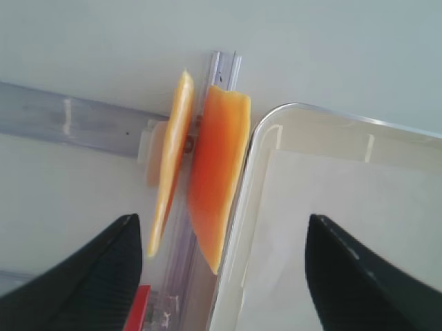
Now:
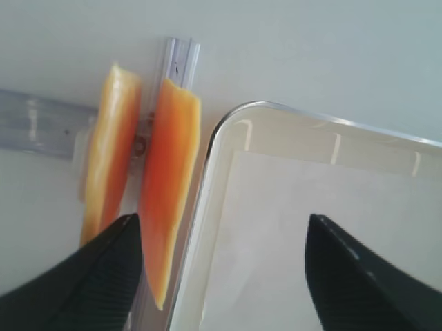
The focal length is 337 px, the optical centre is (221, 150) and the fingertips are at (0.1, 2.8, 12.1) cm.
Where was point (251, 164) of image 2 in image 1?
[286, 162]
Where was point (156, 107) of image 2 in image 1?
[203, 111]
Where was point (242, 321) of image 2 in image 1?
[278, 310]
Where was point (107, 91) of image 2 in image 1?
[179, 90]
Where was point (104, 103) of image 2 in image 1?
[176, 100]
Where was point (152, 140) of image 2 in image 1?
[200, 138]
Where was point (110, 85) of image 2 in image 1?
[182, 85]
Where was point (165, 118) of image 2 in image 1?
[213, 118]
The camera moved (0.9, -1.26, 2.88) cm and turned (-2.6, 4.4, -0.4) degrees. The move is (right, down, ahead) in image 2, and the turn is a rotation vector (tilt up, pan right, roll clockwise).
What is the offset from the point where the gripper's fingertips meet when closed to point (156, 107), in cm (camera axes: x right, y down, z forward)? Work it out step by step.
Same point in image 1: (203, 111)
Lens distortion: small
Corrected for the turn = (203, 111) rotated by (2.6, -4.4, 0.4) degrees = (177, 95)
Shift in x = 177 - 156 = 21 px
Pixels from centre = 177 - 221 = -44 px
Depth = (focal length * move right - pixels from centre * move ahead) / shift = (337 * 0.9 - (-44) * 2.88) / 21 = (303.3 - (-126.72)) / 21 = 430.02 / 21 = 20.5 cm
Right of the camera = (x - centre x) * depth / focal length = (156 - 221) * 20.5 / 337 = -4.0 cm
Down from the camera = (y - centre y) * depth / focal length = (107 - 150) * 20.5 / 337 = -2.6 cm
Offset = (right, down, depth) - fingertips = (-4.0, -2.6, 20.5) - (0.1, 2.8, 12.1) = (-4.1, -5.4, 8.4) cm
Is that point where the fingertips would close? no
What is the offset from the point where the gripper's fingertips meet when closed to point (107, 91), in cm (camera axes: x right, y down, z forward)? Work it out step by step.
Same point in image 1: (179, 90)
Lens distortion: small
Corrected for the turn = (179, 90) rotated by (2.6, -4.4, 0.4) degrees = (152, 73)
Shift in x = 152 - 107 = 45 px
Pixels from centre = 152 - 221 = -69 px
Depth = (focal length * move right - pixels from centre * move ahead) / shift = (337 * 0.9 - (-69) * 2.88) / 45 = (303.3 - (-198.72)) / 45 = 502.02 / 45 = 11.2 cm
Right of the camera = (x - centre x) * depth / focal length = (107 - 221) * 11.2 / 337 = -3.8 cm
Down from the camera = (y - centre y) * depth / focal length = (91 - 150) * 11.2 / 337 = -2.0 cm
Offset = (right, down, depth) - fingertips = (-3.8, -2.0, 11.2) - (0.1, 2.8, 12.1) = (-3.9, -4.8, -0.9) cm
Is that point where the fingertips would close? no
